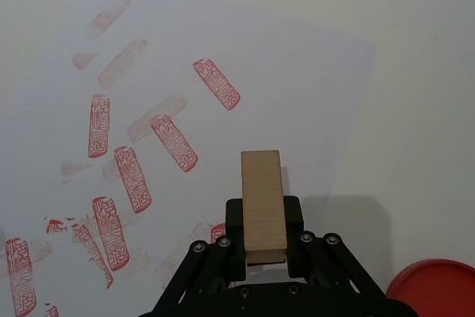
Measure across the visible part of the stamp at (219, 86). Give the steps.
Physical span ≈ 3.9 cm
Endpoints: (199, 60), (235, 105)
Span in the image = √((235 − 199)² + (105 − 60)²) = 58 px
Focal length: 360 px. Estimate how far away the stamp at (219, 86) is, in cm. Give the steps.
Depth = focal length × physical span ÷ span in the image = 360 × 3.9 ÷ 58 = 24.2 cm
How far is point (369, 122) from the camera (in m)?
0.223
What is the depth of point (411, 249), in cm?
20.0
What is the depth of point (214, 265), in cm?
13.3
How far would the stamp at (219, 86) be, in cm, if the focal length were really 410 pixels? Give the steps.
Depth = focal length × physical span ÷ span in the image = 410 × 3.9 ÷ 58 = 27.6 cm
